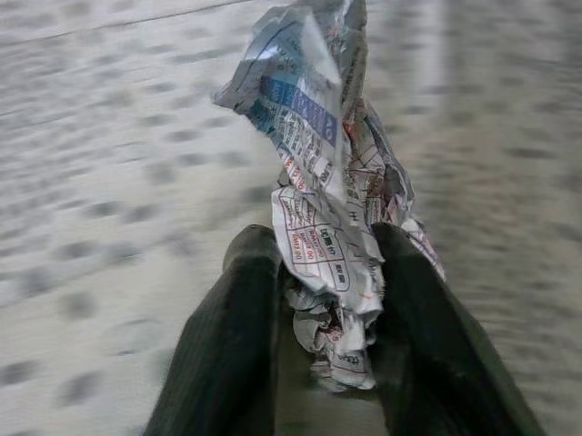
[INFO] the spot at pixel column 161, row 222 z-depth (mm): 105
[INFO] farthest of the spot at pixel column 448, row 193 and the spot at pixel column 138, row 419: spot at pixel column 448, row 193
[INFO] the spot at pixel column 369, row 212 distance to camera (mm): 97
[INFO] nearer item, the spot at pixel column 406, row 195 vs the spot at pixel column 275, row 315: spot at pixel column 275, row 315
